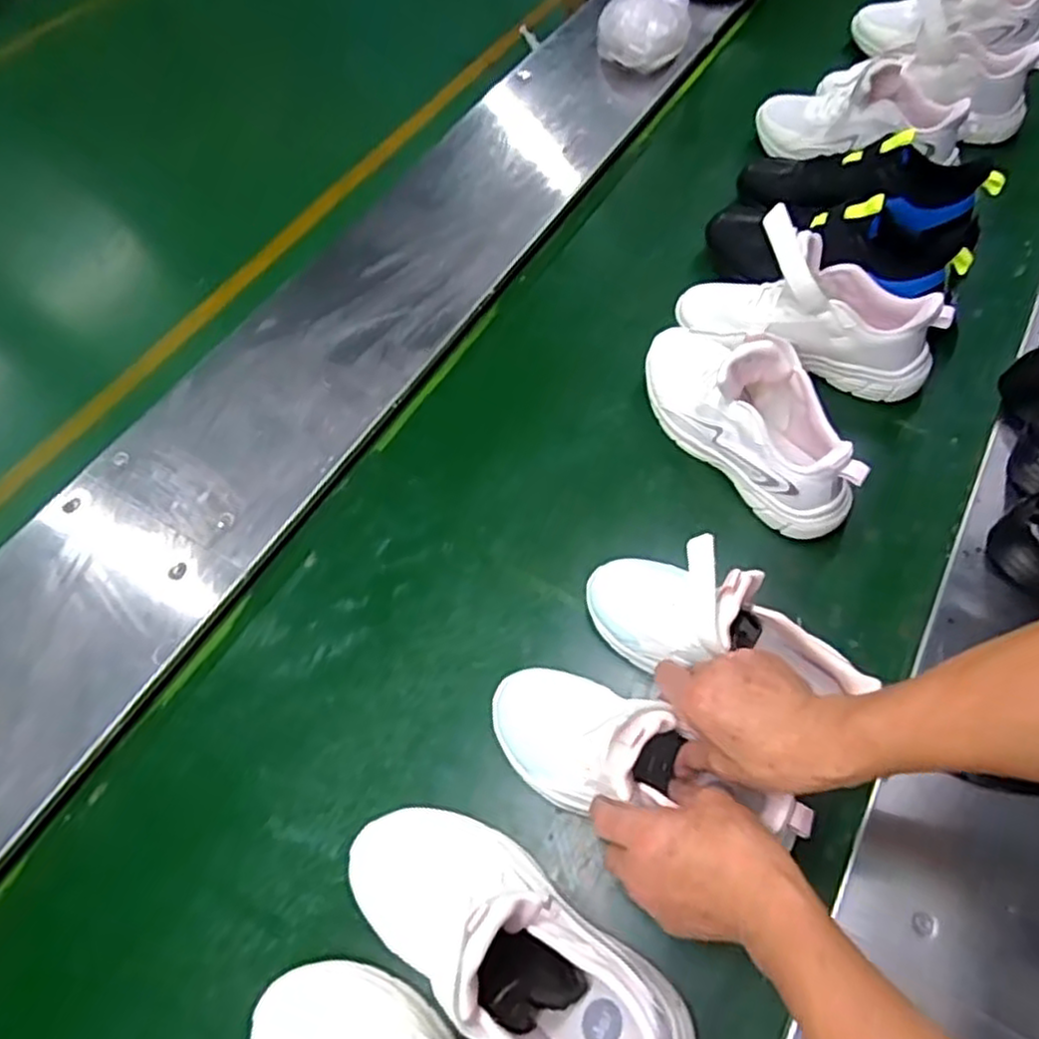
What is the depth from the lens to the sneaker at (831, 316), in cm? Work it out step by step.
Edge pixels: (690, 288), (920, 390)
True size across the line of sight ≈ 26.5 cm
Size in the image = √((920 − 690)² + (390 − 288)²) = 252 px
Focal length ≈ 710 px
Depth = focal length × true size ÷ size in the image = 710 × 26.5 ÷ 252 = 74.7 cm
